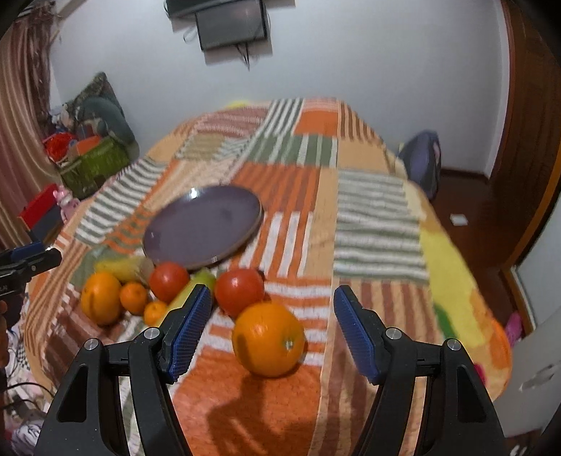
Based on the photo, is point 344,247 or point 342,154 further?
point 342,154

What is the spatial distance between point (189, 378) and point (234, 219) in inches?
9.02

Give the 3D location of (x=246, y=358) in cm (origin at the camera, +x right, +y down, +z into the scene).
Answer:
(-2.5, 10.0, 15.0)

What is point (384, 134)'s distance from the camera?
4.324ft

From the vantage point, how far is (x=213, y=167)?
0.47 meters

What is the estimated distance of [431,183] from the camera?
1.15m

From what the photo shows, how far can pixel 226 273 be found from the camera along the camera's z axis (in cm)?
20.0

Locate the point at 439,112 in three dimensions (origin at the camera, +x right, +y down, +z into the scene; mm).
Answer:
(1133, -822, 1124)

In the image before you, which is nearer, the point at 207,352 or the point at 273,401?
the point at 273,401

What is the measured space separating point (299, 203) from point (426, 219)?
0.728 ft

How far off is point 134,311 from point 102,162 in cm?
154.9

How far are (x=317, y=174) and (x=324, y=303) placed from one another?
0.26 m

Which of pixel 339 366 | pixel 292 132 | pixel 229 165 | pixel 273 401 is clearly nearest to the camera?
pixel 273 401

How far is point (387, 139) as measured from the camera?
1.34 meters

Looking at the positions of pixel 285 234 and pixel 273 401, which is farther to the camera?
pixel 285 234

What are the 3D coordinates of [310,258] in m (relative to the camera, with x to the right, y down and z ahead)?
(0.036, 0.036, 0.268)

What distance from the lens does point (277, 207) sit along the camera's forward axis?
1.106 ft

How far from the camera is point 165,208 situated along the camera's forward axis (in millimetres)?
358

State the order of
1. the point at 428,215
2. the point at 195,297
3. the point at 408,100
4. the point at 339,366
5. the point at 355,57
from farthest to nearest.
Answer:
the point at 408,100 > the point at 355,57 > the point at 428,215 > the point at 339,366 > the point at 195,297

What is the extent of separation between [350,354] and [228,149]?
508 millimetres

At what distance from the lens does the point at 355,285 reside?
0.736 feet

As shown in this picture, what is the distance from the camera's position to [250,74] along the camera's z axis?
3.649 feet

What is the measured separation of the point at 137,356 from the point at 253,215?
268 millimetres
